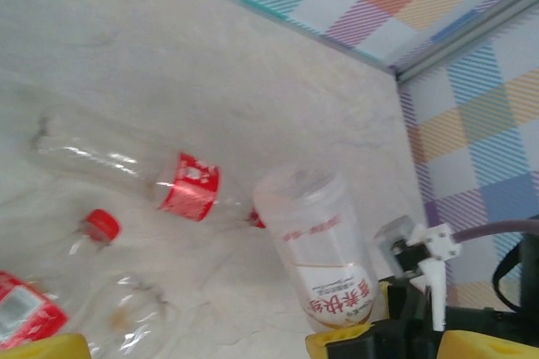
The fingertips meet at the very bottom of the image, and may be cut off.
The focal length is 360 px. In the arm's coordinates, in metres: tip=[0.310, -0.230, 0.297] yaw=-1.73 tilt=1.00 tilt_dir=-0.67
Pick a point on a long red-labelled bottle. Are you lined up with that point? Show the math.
Long red-labelled bottle: at (128, 168)
Spot straight below the gripper: (61, 353)
Error right in the picture: about 0.029 m
Error up in the picture: about 0.176 m
Picture right, in the arm's axes = (cos(yaw), sin(yaw)) = (cos(-1.73), sin(-1.73)) = (-0.159, -0.987)
Picture up, in the arm's axes = (-sin(yaw), cos(yaw)) = (0.987, -0.159)
Move = error right * picture right + error up * picture up = 0.029 * (-0.159, -0.987) + 0.176 * (0.987, -0.159) = (0.169, -0.057) m
Target = tip + move = (0.310, -0.230) + (0.169, -0.057) = (0.479, -0.287) m
Distance to move = sqrt(0.169^2 + (-0.057)^2) = 0.178 m
Lined up (within 0.02 m)? 0.178 >= 0.02, so no
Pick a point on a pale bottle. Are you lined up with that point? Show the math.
Pale bottle: at (316, 252)
Spot straight below the gripper: (61, 353)
Error right in the picture: about 0.124 m
Error up in the picture: about 0.068 m
Picture right, in the arm's axes = (cos(yaw), sin(yaw)) = (cos(-1.73), sin(-1.73)) = (-0.159, -0.987)
Picture up, in the arm's axes = (-sin(yaw), cos(yaw)) = (0.987, -0.159)
Move = error right * picture right + error up * picture up = 0.124 * (-0.159, -0.987) + 0.068 * (0.987, -0.159) = (0.047, -0.133) m
Target = tip + move = (0.310, -0.230) + (0.047, -0.133) = (0.357, -0.363) m
Distance to move = sqrt(0.047^2 + (-0.133)^2) = 0.141 m
Lined up (within 0.02 m)? 0.141 >= 0.02, so no
